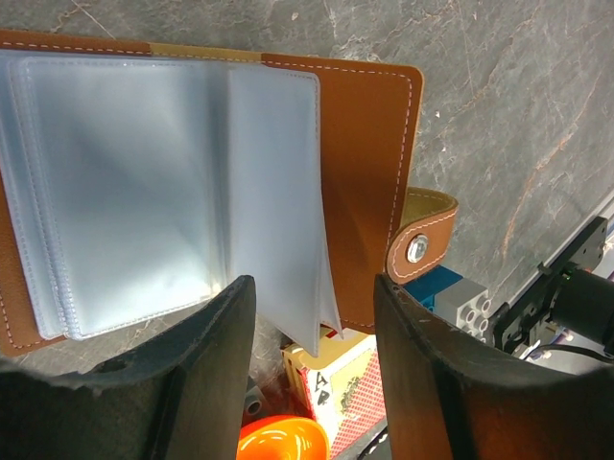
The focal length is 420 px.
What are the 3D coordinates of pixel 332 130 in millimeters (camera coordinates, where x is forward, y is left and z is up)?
(140, -9, 33)

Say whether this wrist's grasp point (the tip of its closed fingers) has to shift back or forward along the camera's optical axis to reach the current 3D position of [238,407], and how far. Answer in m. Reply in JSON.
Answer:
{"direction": "back", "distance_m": 0.036}

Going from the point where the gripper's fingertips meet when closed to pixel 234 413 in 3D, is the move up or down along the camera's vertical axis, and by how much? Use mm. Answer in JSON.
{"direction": "down", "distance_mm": 29}

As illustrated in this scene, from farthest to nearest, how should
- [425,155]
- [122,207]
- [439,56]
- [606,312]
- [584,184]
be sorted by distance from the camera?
[584,184] > [606,312] > [425,155] > [439,56] > [122,207]

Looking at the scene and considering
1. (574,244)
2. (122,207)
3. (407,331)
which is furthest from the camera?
(574,244)

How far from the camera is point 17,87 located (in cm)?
11.3

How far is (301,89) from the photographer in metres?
0.125

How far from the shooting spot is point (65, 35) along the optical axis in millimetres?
128

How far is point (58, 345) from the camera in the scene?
15.9cm

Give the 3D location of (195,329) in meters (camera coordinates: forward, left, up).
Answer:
(0.095, 0.025, -0.023)

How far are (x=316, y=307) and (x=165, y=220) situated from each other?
62mm

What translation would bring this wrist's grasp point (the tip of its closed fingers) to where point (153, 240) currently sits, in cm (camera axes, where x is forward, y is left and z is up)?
(0.0, 5.7, 1.5)

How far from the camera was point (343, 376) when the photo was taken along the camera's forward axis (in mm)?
238

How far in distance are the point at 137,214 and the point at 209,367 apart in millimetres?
77

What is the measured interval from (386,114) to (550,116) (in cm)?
25.0

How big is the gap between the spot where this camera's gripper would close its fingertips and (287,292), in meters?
0.010

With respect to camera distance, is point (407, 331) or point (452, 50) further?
point (452, 50)

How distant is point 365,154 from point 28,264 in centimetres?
11.4

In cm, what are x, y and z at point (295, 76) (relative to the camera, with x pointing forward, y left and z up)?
(12.7, 0.3, 4.7)

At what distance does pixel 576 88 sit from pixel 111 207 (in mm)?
355

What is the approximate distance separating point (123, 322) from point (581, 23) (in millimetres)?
358

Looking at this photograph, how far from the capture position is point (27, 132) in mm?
118

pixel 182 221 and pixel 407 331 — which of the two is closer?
pixel 407 331

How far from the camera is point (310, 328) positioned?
0.146 m

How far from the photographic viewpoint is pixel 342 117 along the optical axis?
13.9 cm

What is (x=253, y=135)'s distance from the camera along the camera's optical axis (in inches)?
5.56

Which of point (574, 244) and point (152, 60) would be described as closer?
point (152, 60)
